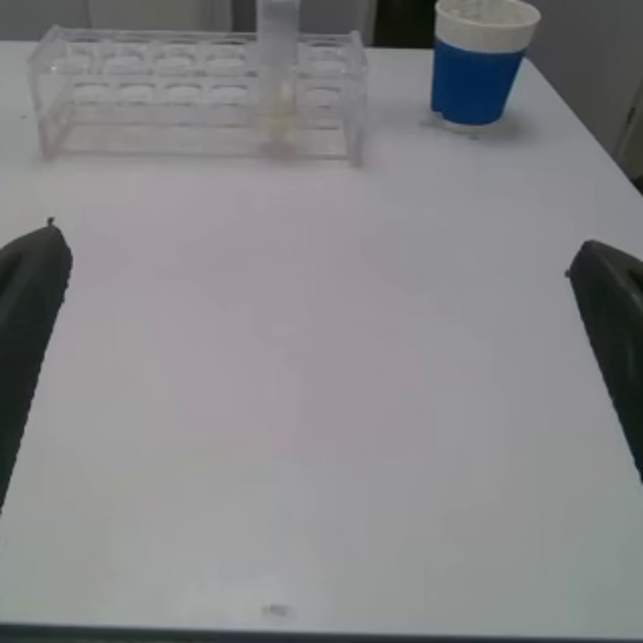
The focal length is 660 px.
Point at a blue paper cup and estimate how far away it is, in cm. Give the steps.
Pixel: (479, 47)
Edge pixels: (435, 59), (520, 64)
Size in pixels = √((520 − 435)² + (64 − 59)²) = 85 px
Physical size ≈ 6.4 cm
Distance from the camera = focal length × physical size ÷ size in pixels = 660 × 6.4 ÷ 85 = 49.7 cm
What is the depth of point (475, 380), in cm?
32.9
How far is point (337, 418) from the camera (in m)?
0.310
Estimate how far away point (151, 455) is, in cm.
29.2
